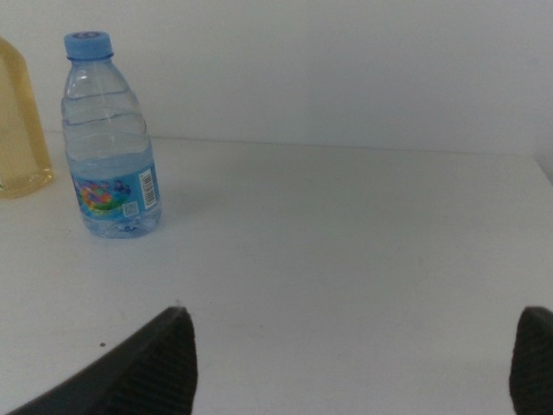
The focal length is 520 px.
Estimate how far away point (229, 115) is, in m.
0.618
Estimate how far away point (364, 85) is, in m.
0.592
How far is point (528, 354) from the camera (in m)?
0.110
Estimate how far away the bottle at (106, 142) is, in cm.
40.5
